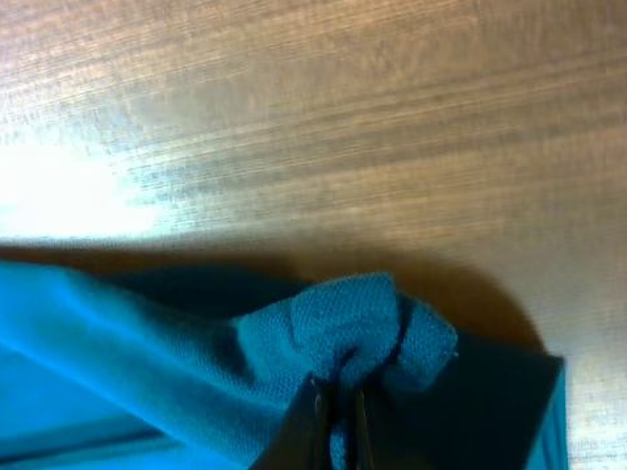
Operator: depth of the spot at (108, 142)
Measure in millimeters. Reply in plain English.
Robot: It's roughly 213mm from the lens.
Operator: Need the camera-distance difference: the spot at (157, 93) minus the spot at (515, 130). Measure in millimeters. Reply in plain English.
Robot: About 34mm further away.
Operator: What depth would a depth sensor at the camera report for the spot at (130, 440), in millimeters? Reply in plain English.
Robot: I'd say 224mm.
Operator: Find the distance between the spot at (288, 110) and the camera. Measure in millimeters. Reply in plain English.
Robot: Looks like 191mm.
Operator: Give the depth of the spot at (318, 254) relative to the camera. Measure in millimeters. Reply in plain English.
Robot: It's about 195mm away.
